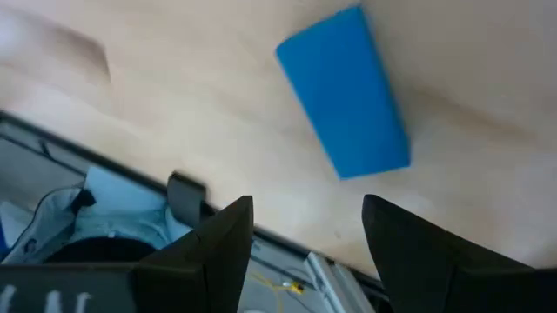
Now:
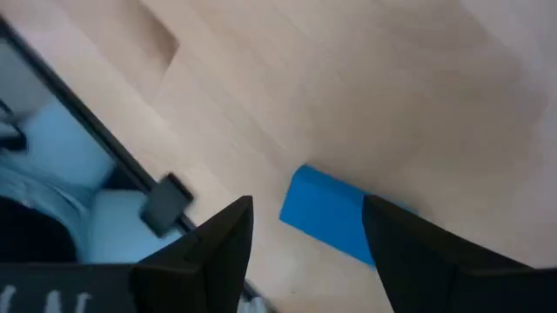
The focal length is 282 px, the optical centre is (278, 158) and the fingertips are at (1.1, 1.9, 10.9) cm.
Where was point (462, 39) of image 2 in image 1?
out of view
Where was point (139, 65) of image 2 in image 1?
[89, 86]
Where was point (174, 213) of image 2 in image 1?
[196, 206]
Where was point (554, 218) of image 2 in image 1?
out of view
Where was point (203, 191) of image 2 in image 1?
[208, 177]
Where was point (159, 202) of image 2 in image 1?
[178, 201]
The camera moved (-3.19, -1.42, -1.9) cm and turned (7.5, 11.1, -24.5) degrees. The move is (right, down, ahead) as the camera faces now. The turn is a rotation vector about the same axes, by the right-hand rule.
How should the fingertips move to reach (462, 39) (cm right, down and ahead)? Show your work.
Same point in image 1: out of view, so can't triangulate
Estimated depth: about 9.9 cm
Right of the camera = (x - centre x) * depth / focal length = (462 - 278) * 9.9 / 282 = 6.5 cm
Down from the camera = (y - centre y) * depth / focal length = (39 - 158) * 9.9 / 282 = -4.2 cm
Offset = (right, down, depth) - fingertips = (6.5, -4.2, 9.9) - (1.1, 1.9, 10.9) = (5.4, -6.1, -1.0) cm
Between the fingers? no
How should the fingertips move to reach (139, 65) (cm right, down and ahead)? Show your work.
Same point in image 1: (89, 86)
Lens distortion: small
Corrected for the turn = (89, 86) rotated by (-7.5, -11.1, 24.5) degrees = (58, 25)
Parallax in x = 58 - 139 = -81 px
Pixels from centre = 58 - 278 = -220 px
Depth = (focal length * move right - pixels from centre * move ahead) / parallax = (282 * (-3.19) - (-220) * (-1.9)) / (-81) = (-899.58 - 418) / (-81) = -1317.58 / (-81) = 16.3 cm
Right of the camera = (x - centre x) * depth / focal length = (139 - 278) * 16.3 / 282 = -8.0 cm
Down from the camera = (y - centre y) * depth / focal length = (65 - 158) * 16.3 / 282 = -5.4 cm
Offset = (right, down, depth) - fingertips = (-8.0, -5.4, 16.3) - (1.1, 1.9, 10.9) = (-9.1, -7.3, 5.4) cm
Between the fingers? no
